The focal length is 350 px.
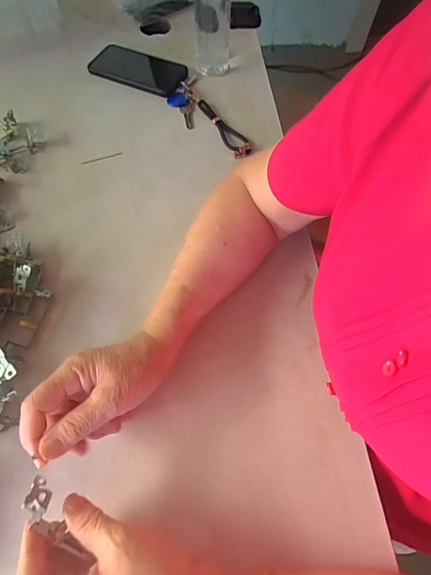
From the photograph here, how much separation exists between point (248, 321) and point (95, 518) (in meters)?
0.24

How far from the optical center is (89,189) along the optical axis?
20.13 inches

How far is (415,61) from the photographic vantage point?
221 millimetres

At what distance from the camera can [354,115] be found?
0.891 ft

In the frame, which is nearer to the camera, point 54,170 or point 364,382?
point 364,382

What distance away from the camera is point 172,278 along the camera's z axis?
0.37 meters

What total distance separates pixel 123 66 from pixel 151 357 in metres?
0.55

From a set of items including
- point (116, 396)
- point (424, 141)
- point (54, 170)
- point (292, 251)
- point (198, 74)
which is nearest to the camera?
point (424, 141)

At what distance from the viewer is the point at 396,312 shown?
10.10 inches

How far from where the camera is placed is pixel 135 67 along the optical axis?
24.47 inches

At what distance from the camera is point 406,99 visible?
0.23 metres

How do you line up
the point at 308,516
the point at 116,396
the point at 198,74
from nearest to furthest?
the point at 116,396 → the point at 308,516 → the point at 198,74

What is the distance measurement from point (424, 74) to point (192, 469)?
0.36 m

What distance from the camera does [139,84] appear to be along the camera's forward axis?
23.87 inches

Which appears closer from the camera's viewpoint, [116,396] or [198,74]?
[116,396]

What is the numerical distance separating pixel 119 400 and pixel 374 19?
2.24m

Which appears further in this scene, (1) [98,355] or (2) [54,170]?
(2) [54,170]

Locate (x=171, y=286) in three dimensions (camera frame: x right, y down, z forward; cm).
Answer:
(-4.6, -0.1, 36.2)

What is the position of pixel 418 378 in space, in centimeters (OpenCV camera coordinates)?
(13.8, 6.2, 23.9)

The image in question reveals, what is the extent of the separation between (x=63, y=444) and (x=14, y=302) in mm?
219

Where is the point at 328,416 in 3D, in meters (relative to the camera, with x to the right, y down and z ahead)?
(0.118, 0.135, 0.363)

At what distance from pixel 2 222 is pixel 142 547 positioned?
0.43m

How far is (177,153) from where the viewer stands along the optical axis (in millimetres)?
546
